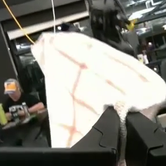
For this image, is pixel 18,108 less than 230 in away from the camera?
Yes.
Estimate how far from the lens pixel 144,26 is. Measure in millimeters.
Approximately 3454 mm.
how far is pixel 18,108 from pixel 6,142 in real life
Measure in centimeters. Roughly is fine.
Approximately 63 cm.
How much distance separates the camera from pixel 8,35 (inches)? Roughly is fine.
Approximately 127 in.
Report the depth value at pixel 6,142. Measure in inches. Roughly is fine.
Approximately 105 in.
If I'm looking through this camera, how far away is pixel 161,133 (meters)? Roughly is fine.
Approximately 0.07 m.
